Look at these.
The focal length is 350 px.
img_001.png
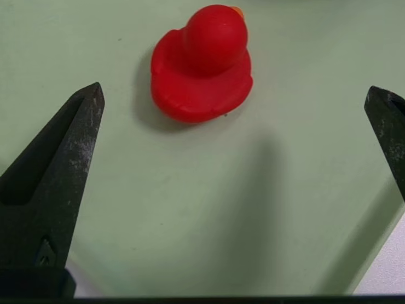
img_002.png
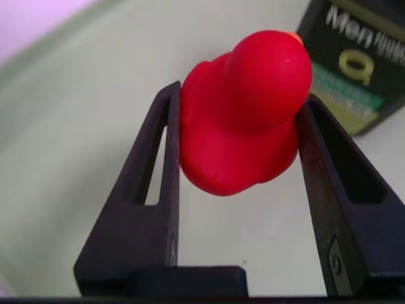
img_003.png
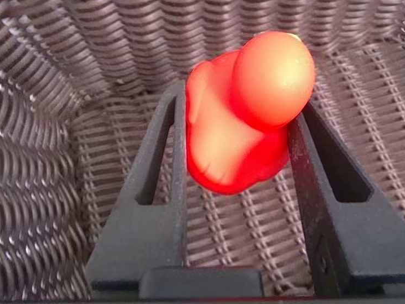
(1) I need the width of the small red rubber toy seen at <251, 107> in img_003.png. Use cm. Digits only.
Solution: 3
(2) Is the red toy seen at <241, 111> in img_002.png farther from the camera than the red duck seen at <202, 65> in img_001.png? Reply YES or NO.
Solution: NO.
